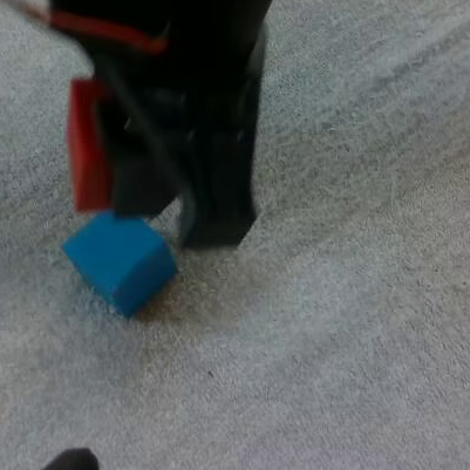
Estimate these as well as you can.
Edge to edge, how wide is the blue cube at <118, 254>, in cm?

About 4.0 centimeters.

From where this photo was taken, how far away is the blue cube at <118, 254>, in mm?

About 285 millimeters.

